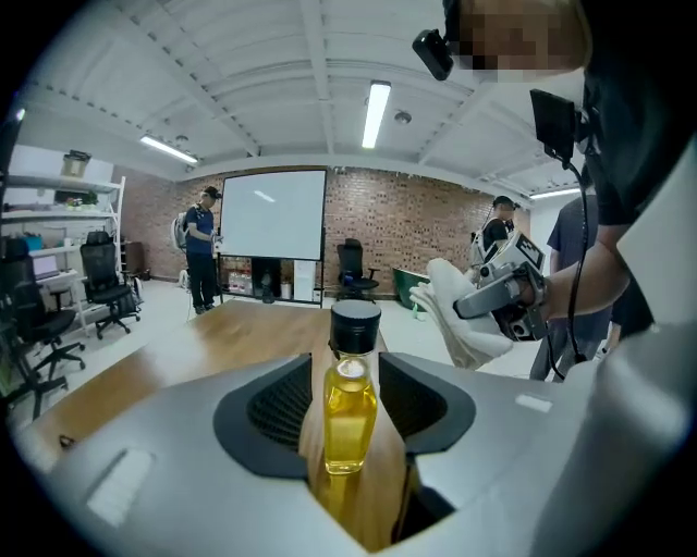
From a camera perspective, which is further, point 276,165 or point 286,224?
point 276,165

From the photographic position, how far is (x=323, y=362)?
309mm

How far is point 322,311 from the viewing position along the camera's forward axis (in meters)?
0.564

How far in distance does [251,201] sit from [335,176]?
6.051ft

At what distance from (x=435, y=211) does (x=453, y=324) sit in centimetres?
346.8

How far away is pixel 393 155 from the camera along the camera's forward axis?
273.4 centimetres

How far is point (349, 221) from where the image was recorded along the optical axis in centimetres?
291.9

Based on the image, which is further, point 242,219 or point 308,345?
point 242,219

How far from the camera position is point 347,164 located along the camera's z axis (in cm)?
273.5

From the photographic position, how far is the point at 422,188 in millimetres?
2866

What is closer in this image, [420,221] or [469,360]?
[469,360]

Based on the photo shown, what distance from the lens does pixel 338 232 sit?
115.56 inches

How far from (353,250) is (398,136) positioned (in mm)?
2154

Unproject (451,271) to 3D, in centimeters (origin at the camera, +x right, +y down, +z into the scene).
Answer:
(13.4, -0.4, 19.3)

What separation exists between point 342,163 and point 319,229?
6.718 ft

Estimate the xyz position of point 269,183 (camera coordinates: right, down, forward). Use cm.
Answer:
(-79.4, -92.8, 144.8)

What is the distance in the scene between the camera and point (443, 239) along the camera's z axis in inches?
119.11
